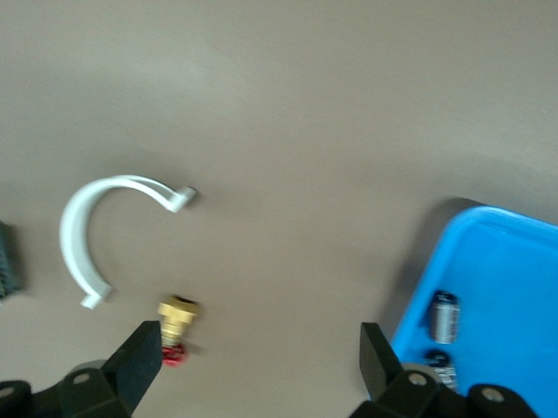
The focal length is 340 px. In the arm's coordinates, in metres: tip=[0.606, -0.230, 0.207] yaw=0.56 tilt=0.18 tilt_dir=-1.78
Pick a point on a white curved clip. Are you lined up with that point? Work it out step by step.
White curved clip: at (76, 213)
Going straight down, the gripper lands at: (296, 228)
Error right in the image ~ -0.249 m
Error up in the image ~ 0.017 m
Image right, in the arm's axes = (cos(yaw), sin(yaw)) = (cos(0.56), sin(0.56)) = (0.847, 0.531)
Image up, in the arm's axes = (-sin(yaw), cos(yaw)) = (-0.531, 0.847)
Move = error right * image right + error up * image up = -0.249 * (0.847, 0.531) + 0.017 * (-0.531, 0.847) = (-0.220, -0.118) m
Goal = tip + move = (0.606, -0.230) + (-0.220, -0.118) = (0.386, -0.348) m
Distance to move = sqrt((-0.220)**2 + (-0.118)**2) = 0.250 m
Lined up (within 0.02 m)? 0.250 >= 0.02, so no
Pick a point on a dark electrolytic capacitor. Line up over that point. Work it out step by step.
Dark electrolytic capacitor: at (445, 308)
Going straight down, the gripper lands at: (296, 228)
Error right in the image ~ 0.152 m
Error up in the image ~ -0.072 m
Image right, in the arm's axes = (cos(yaw), sin(yaw)) = (cos(0.56), sin(0.56)) = (0.847, 0.531)
Image up, in the arm's axes = (-sin(yaw), cos(yaw)) = (-0.531, 0.847)
Move = error right * image right + error up * image up = 0.152 * (0.847, 0.531) + (-0.072) * (-0.531, 0.847) = (0.167, 0.020) m
Goal = tip + move = (0.606, -0.230) + (0.167, 0.020) = (0.773, -0.210) m
Distance to move = sqrt(0.167**2 + 0.020**2) = 0.168 m
Lined up before moving (within 0.02 m)? 0.168 >= 0.02, so no
